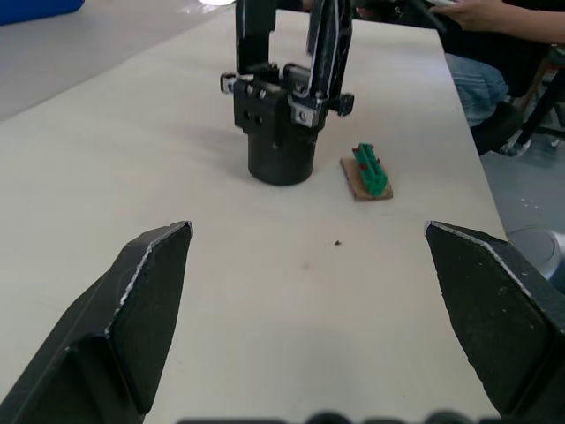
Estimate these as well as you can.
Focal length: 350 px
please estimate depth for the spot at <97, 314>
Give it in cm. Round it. I'd estimate 6 cm.
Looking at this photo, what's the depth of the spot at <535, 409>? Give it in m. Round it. It's about 0.06 m away.
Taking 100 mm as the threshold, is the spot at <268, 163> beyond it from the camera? yep
